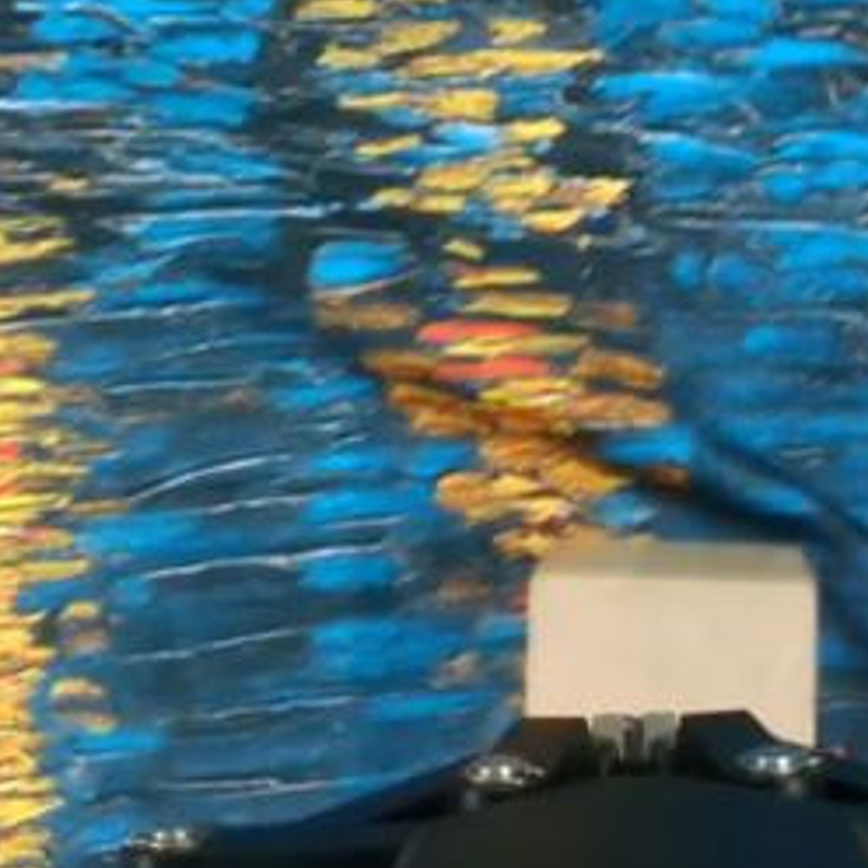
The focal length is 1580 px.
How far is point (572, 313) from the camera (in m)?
0.388
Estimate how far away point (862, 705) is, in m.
0.384
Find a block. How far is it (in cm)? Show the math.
Location: (677, 624)
Edge pixels: (531, 626), (817, 645)
Size in the image = √((817 − 531)² + (645 − 626)²) = 287 px
Physical size ≈ 6.0 cm
Distance = focal length × physical size / size in the image = 1580 × 6.0 / 287 = 33.0 cm
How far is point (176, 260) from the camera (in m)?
0.389
